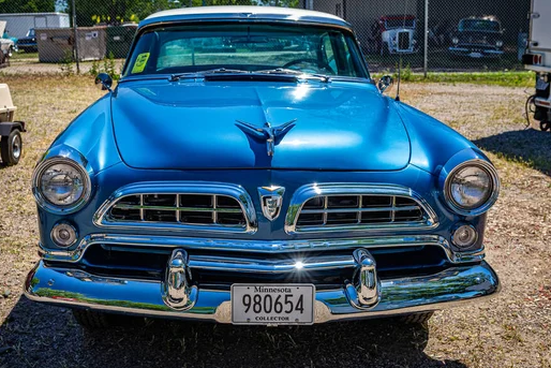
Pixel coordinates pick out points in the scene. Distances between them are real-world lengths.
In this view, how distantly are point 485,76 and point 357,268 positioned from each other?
15497mm

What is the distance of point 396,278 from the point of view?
2.96 meters

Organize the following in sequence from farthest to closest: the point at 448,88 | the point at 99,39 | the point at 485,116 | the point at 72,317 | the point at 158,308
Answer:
the point at 99,39, the point at 448,88, the point at 485,116, the point at 72,317, the point at 158,308

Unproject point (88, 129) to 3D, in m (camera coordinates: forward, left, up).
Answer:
(3.32, 0.90, 0.26)

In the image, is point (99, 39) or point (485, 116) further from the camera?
point (99, 39)

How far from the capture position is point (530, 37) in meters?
9.83

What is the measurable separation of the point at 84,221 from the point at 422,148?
61.4 inches

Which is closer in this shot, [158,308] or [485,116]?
[158,308]

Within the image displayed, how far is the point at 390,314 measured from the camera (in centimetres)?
297

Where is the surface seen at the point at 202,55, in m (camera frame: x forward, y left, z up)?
(4.37, 0.46, 0.81)

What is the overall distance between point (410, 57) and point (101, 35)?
999 centimetres

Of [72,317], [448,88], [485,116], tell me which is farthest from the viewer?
[448,88]

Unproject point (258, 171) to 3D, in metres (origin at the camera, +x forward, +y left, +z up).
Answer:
(2.91, 0.07, 0.05)

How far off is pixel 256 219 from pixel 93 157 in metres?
0.78

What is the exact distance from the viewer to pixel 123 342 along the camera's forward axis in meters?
3.52

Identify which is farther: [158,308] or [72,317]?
[72,317]

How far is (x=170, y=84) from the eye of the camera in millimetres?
4066

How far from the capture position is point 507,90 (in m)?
14.8

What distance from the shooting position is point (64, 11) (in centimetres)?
4719

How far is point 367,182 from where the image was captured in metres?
2.96

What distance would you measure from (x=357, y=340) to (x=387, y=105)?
128 centimetres

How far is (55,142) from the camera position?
3176mm

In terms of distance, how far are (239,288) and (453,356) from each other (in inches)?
49.9
